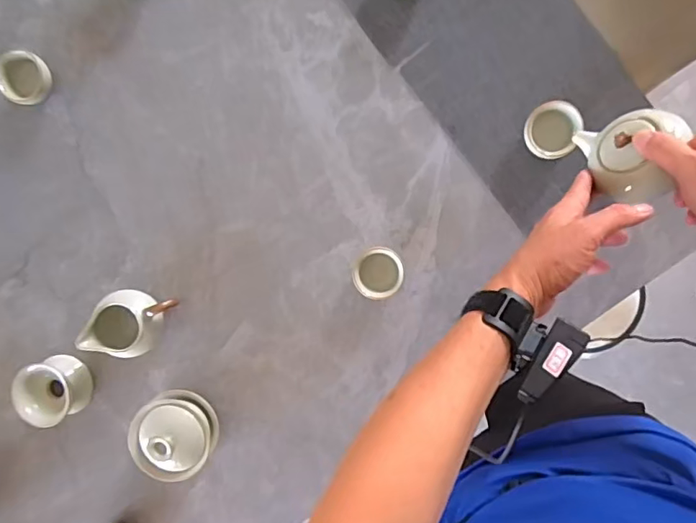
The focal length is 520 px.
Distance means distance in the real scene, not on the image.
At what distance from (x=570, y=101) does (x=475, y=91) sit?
0.105 m

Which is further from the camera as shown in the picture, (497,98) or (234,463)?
(234,463)

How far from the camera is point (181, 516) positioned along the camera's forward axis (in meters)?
0.656

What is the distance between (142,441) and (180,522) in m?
0.143

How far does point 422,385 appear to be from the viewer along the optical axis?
357 millimetres

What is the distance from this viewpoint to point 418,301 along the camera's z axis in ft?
2.019

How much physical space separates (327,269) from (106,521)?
0.439 metres

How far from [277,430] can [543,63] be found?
53.5cm

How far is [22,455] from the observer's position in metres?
0.687

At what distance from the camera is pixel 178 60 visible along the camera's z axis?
2.063 feet

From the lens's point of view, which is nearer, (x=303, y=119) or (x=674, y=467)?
(x=674, y=467)

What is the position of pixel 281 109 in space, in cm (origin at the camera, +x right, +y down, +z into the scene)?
(-8.0, -18.1, 62.6)

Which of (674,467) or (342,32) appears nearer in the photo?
(674,467)

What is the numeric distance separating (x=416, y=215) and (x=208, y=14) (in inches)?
13.54

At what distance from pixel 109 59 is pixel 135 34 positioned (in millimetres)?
44

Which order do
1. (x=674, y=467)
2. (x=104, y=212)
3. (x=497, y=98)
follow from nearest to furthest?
(x=674, y=467) → (x=497, y=98) → (x=104, y=212)

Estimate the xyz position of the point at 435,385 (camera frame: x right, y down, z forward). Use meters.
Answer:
(0.062, 0.087, 0.359)

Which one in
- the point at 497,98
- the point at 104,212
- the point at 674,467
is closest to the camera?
the point at 674,467

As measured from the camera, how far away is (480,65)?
0.591 metres

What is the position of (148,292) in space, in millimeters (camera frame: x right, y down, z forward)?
(-250, 40, 654)

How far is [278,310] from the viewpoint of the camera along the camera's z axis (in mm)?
637

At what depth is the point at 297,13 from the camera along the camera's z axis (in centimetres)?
61.3

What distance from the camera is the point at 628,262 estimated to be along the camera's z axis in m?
0.600
